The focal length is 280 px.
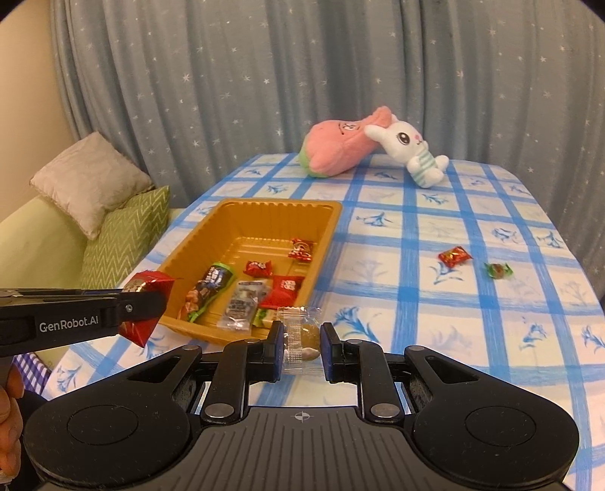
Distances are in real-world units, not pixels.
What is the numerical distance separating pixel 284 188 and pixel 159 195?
62.0 cm

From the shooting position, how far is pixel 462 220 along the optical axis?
18.07 inches

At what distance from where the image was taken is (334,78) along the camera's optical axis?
745 mm

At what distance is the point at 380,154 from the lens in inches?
30.30

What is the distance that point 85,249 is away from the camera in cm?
95.0

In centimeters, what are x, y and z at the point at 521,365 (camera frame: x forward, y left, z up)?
(23.4, -25.1, -11.9)

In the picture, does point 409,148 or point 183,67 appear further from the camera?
point 183,67

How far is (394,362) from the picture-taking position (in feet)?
0.28

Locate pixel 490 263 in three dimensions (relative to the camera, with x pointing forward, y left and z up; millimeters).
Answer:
(350, -277, -4)

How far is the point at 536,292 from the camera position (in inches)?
11.99

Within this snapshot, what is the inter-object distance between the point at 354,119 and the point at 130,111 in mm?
920

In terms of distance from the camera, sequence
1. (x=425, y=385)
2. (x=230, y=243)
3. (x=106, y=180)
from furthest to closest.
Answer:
(x=106, y=180) → (x=230, y=243) → (x=425, y=385)

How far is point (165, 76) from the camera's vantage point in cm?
81.8

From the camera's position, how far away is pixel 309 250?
437mm

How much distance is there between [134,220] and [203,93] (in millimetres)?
513

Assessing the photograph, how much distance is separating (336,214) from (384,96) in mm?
490

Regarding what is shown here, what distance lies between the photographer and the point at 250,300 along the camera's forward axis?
0.34 m

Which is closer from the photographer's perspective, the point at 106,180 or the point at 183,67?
the point at 183,67

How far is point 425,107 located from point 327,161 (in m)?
0.40

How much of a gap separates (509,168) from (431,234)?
22.82 inches

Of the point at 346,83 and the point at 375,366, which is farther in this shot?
the point at 346,83

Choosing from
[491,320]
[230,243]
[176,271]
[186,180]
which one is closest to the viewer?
[491,320]

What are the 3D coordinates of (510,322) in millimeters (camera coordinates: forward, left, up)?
(282, -265, -78)
